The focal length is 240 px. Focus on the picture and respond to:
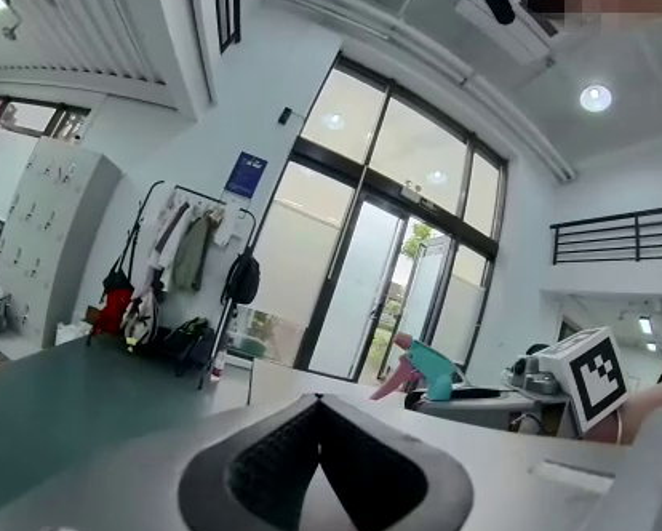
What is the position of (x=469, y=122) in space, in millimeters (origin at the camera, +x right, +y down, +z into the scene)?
(2246, -2344, 3361)

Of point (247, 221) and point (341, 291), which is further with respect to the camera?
point (341, 291)

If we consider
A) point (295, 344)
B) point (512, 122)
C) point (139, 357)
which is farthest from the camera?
point (512, 122)

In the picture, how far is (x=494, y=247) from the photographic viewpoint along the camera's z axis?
3463 mm

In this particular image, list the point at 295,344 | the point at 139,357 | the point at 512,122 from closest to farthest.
the point at 139,357, the point at 295,344, the point at 512,122

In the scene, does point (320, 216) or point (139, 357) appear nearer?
point (139, 357)

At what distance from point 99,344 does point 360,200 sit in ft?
9.776

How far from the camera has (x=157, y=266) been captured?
159.1cm

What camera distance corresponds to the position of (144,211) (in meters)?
1.743

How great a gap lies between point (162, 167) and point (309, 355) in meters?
2.524

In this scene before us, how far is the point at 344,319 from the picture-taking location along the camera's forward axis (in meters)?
2.799

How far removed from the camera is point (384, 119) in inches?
120.03

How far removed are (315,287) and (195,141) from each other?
199.0cm

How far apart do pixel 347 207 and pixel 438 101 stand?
2405mm

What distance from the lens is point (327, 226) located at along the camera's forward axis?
2.779 meters

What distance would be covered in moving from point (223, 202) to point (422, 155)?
9.043ft

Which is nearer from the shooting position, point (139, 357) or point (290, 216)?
point (139, 357)

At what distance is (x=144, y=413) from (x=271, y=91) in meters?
3.073

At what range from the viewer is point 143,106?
1913 mm

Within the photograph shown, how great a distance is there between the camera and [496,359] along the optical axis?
3.054 meters

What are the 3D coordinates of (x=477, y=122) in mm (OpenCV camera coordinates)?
(2348, -2318, 3284)

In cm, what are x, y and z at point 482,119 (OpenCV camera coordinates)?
(238.1, -232.8, 318.7)

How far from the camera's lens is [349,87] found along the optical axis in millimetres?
2938
